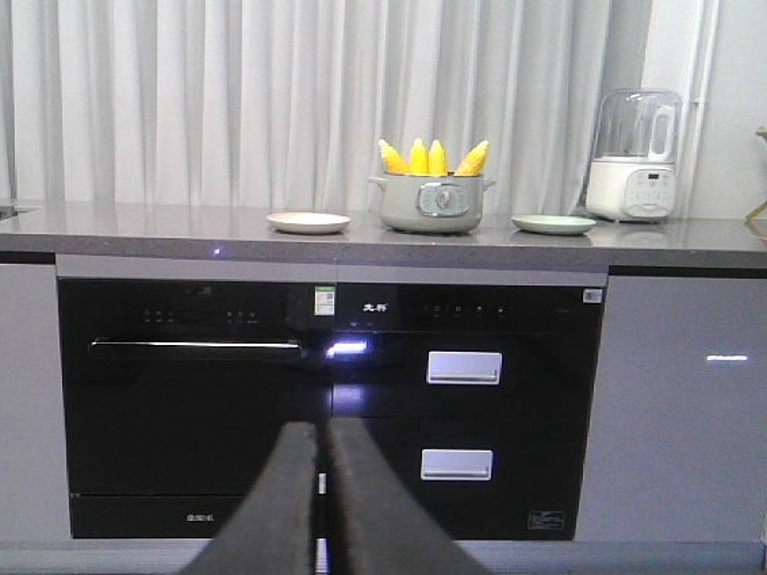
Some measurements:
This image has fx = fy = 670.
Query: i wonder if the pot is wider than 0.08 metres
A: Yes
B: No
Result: A
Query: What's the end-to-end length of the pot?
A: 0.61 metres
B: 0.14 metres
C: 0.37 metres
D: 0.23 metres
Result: D
